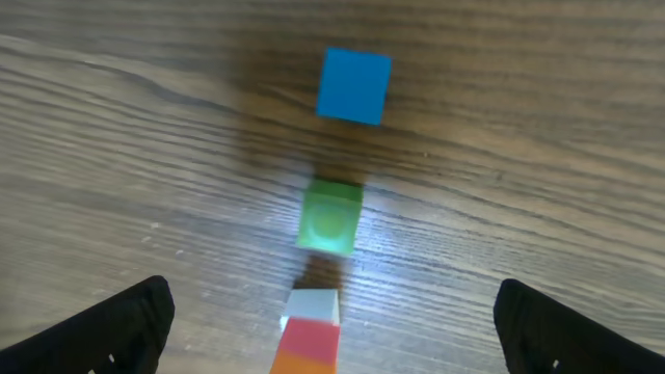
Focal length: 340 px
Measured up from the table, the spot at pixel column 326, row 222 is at 2.8 cm.
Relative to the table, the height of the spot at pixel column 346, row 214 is 2.8 cm.
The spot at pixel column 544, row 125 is 0.0 cm above the table.
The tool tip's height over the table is 7.9 cm.
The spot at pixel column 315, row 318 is 2.4 cm above the table.
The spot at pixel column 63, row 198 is 0.0 cm above the table.
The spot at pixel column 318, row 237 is 2.8 cm above the table.
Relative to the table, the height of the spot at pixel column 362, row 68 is 2.7 cm.
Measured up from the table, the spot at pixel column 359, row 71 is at 2.7 cm.
